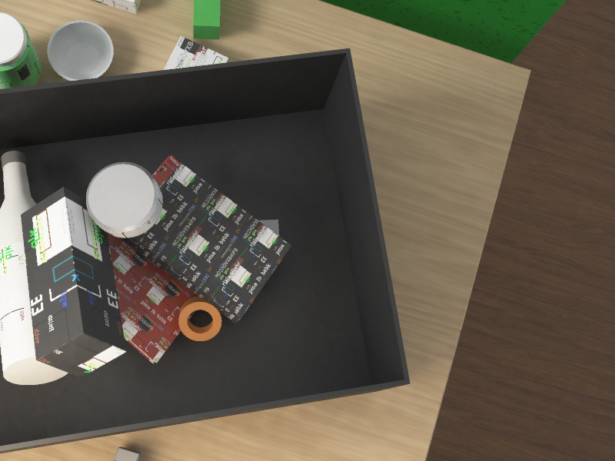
In this image, the depth of the book seen at [211, 243] is roughly 1.29 m.
In this image, the depth of the box seen at [71, 286] is roughly 1.12 m.
In this image, the depth of point [299, 205] is roughly 1.41 m.
In this image, the depth of the can seen at [124, 200] is roughly 1.19 m.
